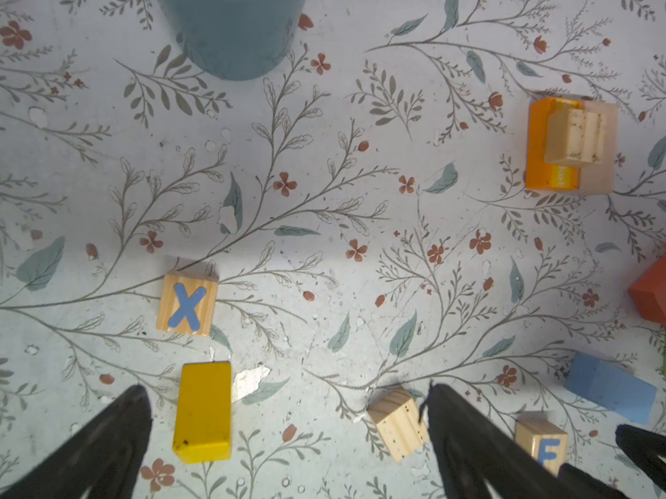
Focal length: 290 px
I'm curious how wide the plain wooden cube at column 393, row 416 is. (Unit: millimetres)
28 mm
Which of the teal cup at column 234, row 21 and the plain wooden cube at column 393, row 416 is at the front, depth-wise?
The teal cup
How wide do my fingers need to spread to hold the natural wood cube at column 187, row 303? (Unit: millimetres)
29 mm
